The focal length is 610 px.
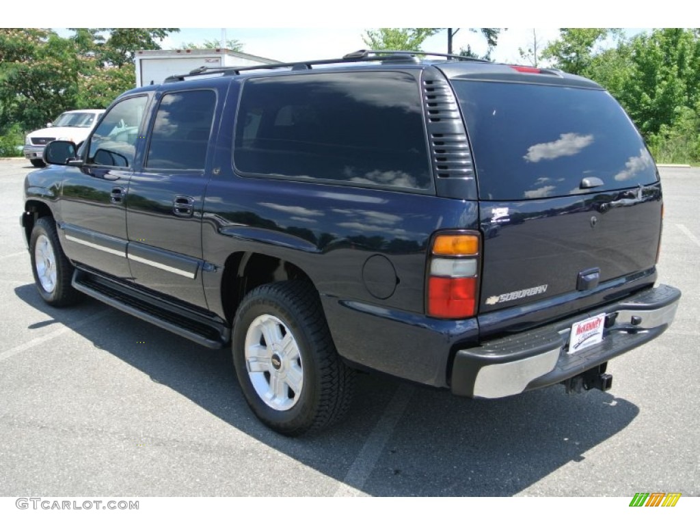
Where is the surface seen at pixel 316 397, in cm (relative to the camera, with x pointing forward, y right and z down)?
(315, -17, 69)

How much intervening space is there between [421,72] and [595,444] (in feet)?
7.08

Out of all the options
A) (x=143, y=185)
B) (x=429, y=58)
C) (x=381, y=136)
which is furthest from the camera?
(x=143, y=185)

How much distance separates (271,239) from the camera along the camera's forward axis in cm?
323

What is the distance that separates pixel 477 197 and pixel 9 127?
29.9 m

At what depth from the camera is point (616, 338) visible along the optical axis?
128 inches

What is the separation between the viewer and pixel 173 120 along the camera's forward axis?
4.15 metres

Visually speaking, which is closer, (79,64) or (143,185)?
(143,185)

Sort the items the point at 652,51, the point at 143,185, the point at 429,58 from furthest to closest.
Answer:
the point at 652,51
the point at 143,185
the point at 429,58

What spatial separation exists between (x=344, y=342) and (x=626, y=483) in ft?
4.96

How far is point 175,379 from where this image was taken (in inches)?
165

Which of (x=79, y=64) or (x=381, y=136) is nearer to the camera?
(x=381, y=136)

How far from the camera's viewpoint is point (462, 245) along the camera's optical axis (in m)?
2.57

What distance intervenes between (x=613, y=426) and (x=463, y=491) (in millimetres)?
1143

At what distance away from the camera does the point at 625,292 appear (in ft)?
11.3

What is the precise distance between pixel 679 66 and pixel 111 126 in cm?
2605

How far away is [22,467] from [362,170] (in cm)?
227

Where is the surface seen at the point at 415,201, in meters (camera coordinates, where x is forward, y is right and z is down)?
(2.68, 0.29, -0.27)

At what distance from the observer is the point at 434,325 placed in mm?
2615

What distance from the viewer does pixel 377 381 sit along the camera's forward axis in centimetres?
412

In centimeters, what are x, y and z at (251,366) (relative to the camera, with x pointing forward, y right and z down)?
(354, -57, 60)

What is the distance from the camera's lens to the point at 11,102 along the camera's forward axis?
2714 centimetres

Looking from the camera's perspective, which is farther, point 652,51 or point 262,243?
point 652,51
